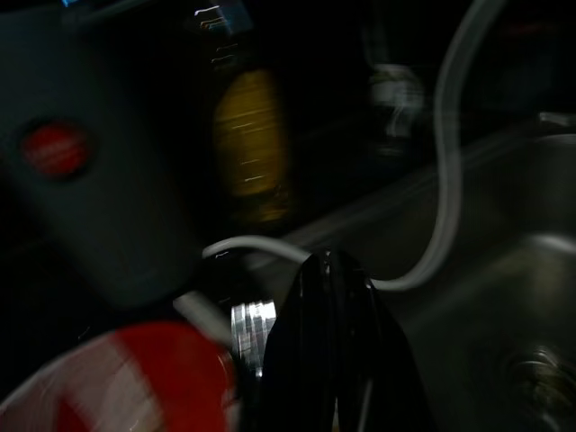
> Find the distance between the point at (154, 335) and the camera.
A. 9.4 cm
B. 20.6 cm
B
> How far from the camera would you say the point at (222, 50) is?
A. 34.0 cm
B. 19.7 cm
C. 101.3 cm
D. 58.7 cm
A
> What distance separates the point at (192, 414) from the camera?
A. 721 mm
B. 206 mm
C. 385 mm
B
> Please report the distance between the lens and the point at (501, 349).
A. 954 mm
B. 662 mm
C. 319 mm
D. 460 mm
D
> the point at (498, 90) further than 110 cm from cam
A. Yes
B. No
B
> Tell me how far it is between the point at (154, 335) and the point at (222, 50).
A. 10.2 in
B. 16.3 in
A
